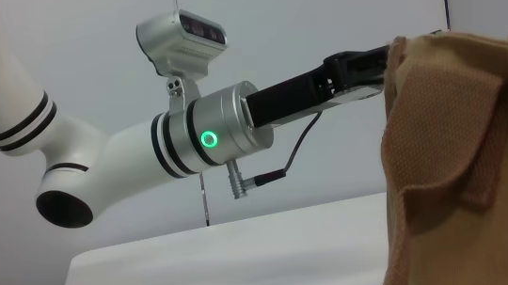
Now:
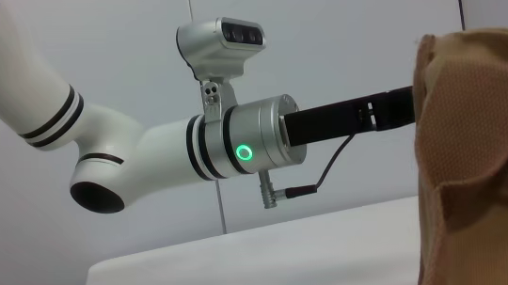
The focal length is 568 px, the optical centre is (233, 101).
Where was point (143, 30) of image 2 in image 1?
[128, 22]
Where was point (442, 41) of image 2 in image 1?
[412, 44]
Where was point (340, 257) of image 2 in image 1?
[320, 250]
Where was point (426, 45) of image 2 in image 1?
[398, 47]
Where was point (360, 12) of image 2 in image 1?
[346, 7]
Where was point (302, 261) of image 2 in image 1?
[283, 254]
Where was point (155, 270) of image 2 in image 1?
[137, 262]
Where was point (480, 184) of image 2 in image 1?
[443, 188]
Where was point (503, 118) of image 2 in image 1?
[467, 124]
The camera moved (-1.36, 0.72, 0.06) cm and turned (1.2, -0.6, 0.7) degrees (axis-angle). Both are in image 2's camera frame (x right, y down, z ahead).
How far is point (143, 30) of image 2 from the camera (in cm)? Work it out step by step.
Same point in image 1: (128, 22)
Lens distortion: small
Without the rotation = (128, 22) rotated by (-1.2, 0.6, -0.7) degrees = (134, 35)
Parallax in x = 134 - 143 = -9 px, too small to triangulate
Estimated depth: about 80.4 cm
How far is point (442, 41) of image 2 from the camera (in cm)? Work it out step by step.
Same point in image 1: (412, 44)
Lens distortion: small
Without the rotation = (412, 44) rotated by (-1.2, 0.6, -0.7) degrees = (418, 54)
Parallax in x = 418 - 442 = -24 px
Pixels from centre = 418 - 233 = 185 px
Depth = (focal length * move right - pixels from centre * move ahead) / parallax = (568 * (-1.36) - 185 * 0.06) / (-24) = (-772.48 - 11.1) / (-24) = -783.58 / (-24) = 32.6 cm
